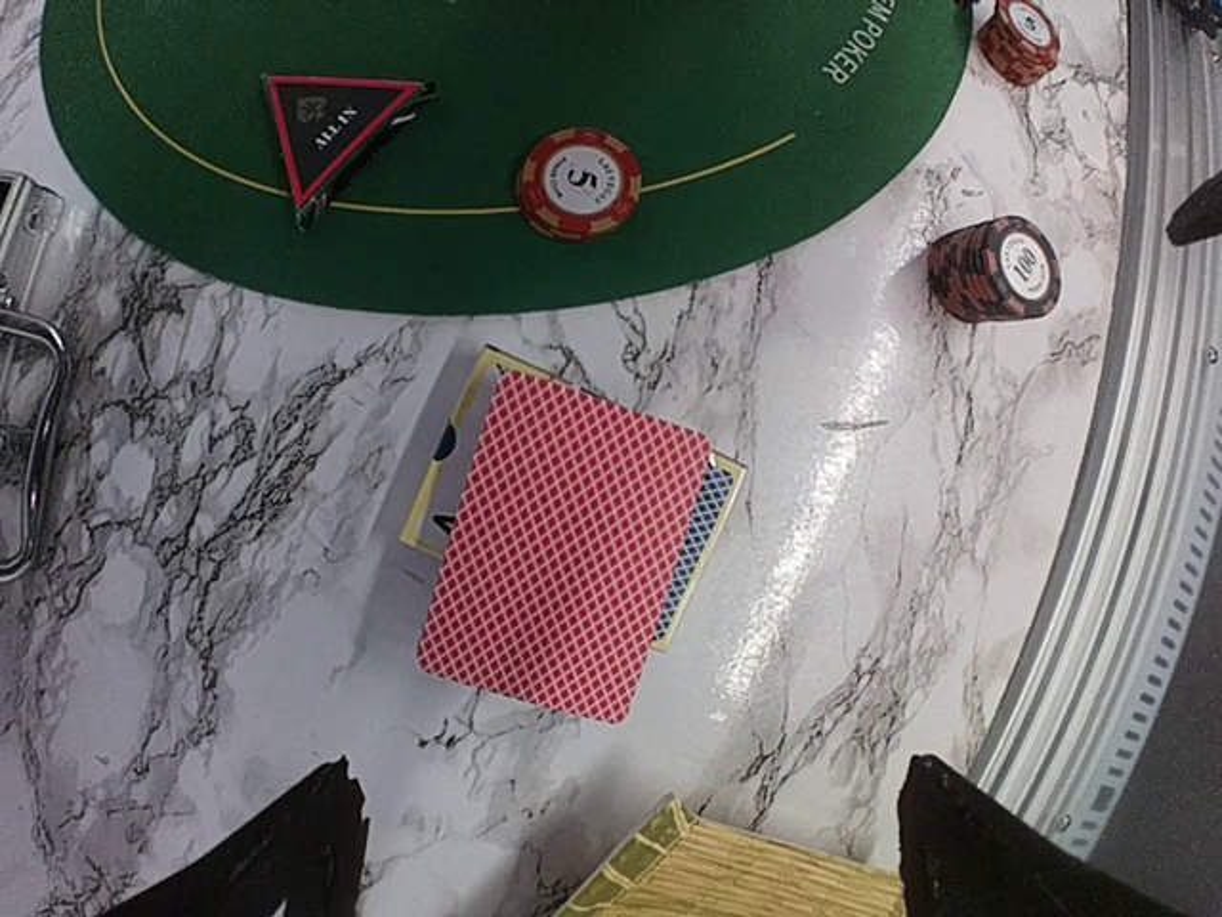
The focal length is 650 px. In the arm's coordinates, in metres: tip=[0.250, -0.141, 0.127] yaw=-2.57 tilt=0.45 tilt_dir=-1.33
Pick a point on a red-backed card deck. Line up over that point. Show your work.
Red-backed card deck: at (583, 486)
Where the gripper would land: (582, 660)
Gap right in the picture ≈ 0.001 m
Gap up in the picture ≈ 0.049 m
Picture right, in the arm's axes = (cos(yaw), sin(yaw)) = (cos(-2.57), sin(-2.57)) = (-0.841, -0.541)
Picture up, in the arm's axes = (-sin(yaw), cos(yaw)) = (0.541, -0.841)
Move = gap right × picture right + gap up × picture up = 0.001 × (-0.841, -0.541) + 0.049 × (0.541, -0.841) = (0.026, -0.042) m
Goal = tip + move = (0.250, -0.141) + (0.026, -0.042) = (0.276, -0.183) m
Distance to move = √(0.026² + (-0.042)²) = 0.049 m
Lined up before moving (within 0.02 m)? 0.049 ≥ 0.02, so no
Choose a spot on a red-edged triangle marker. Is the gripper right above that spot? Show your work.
Red-edged triangle marker: at (333, 123)
Where the gripper would land: (582, 660)
Gap right in the picture ≈ -0.084 m
Gap up in the picture ≈ 0.176 m
Picture right, in the arm's axes = (cos(yaw), sin(yaw)) = (cos(-2.57), sin(-2.57)) = (-0.841, -0.541)
Picture up, in the arm's axes = (-sin(yaw), cos(yaw)) = (0.541, -0.841)
Move = gap right × picture right + gap up × picture up = -0.084 × (-0.841, -0.541) + 0.176 × (0.541, -0.841) = (0.166, -0.103) m
Goal = tip + move = (0.250, -0.141) + (0.166, -0.103) = (0.416, -0.244) m
Distance to move = √(0.166² + (-0.103)²) = 0.195 m
Lined up (within 0.02 m)? 0.195 ≥ 0.02, so no
